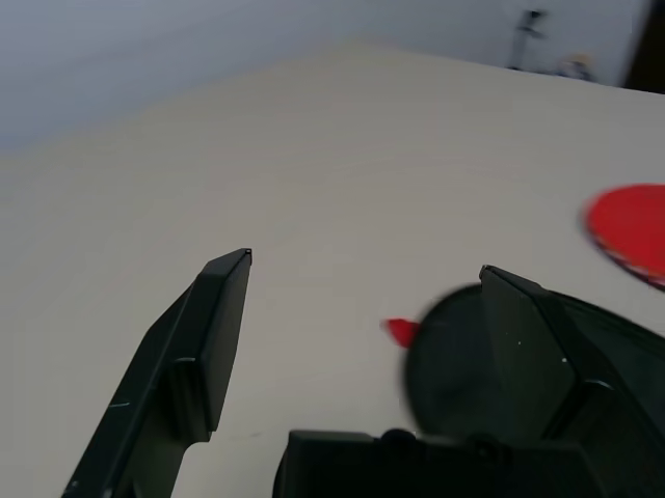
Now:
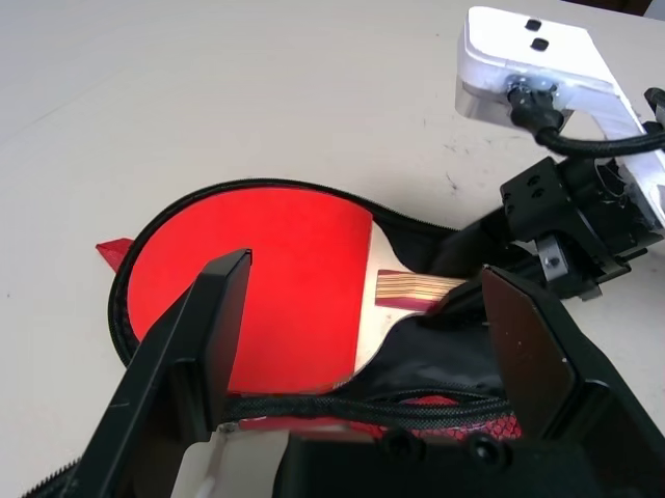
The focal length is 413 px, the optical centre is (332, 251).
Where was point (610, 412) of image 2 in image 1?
on the gripper
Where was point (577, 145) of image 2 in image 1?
out of view
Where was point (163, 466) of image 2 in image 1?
on the gripper
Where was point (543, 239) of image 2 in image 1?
out of view
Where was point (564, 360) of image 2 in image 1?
on the gripper
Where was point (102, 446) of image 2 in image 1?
on the gripper
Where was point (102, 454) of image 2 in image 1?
on the gripper
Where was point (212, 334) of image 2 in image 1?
on the gripper
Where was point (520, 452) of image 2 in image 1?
on the gripper
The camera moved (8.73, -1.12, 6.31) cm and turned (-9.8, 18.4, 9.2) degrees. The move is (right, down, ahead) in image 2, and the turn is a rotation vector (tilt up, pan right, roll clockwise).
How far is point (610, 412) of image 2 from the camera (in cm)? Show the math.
Match in image 1: it moves with the camera, so can't triangulate
Estimated depth ≈ 7.7 cm
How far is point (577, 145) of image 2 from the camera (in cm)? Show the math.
Match in image 1: out of view, so can't triangulate
Estimated depth ≈ 15.3 cm
